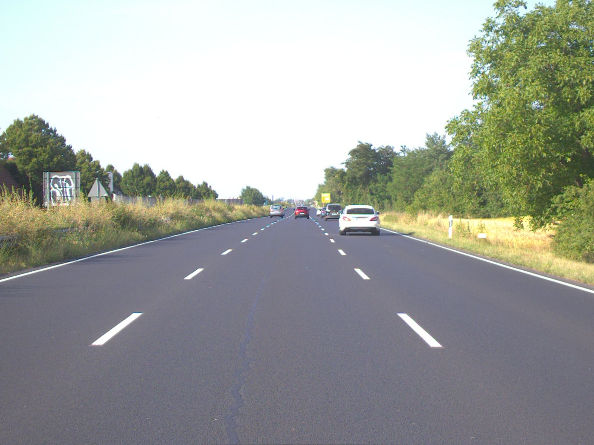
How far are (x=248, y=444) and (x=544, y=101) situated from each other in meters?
33.1

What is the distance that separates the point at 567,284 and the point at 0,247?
13.3 m

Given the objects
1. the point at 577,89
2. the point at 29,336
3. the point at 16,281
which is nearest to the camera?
the point at 29,336

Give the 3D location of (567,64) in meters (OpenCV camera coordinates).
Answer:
(8.97, -5.20, 42.16)

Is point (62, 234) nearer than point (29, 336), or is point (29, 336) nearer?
point (29, 336)

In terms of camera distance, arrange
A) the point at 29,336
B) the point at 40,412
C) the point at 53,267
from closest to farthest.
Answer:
the point at 40,412, the point at 29,336, the point at 53,267

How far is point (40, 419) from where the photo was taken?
8728 millimetres

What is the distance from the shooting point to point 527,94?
130ft

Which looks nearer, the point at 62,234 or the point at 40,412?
the point at 40,412

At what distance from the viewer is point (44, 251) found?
30.7 meters

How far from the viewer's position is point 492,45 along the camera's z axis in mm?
42918

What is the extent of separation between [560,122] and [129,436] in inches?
1404

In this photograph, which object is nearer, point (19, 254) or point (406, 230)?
point (19, 254)

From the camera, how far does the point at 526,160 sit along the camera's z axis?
4071 cm

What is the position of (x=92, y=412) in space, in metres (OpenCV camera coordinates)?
(-1.46, 1.35, 9.09)

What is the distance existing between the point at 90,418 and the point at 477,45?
118ft

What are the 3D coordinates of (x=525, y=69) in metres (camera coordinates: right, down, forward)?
(7.74, -5.15, 43.10)

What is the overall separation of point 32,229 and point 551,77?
18.0 meters

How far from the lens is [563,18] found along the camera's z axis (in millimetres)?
42492

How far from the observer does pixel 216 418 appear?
8792mm

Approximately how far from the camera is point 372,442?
26.0 ft

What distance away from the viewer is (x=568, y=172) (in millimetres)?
41670

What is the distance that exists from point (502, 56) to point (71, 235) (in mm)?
15326
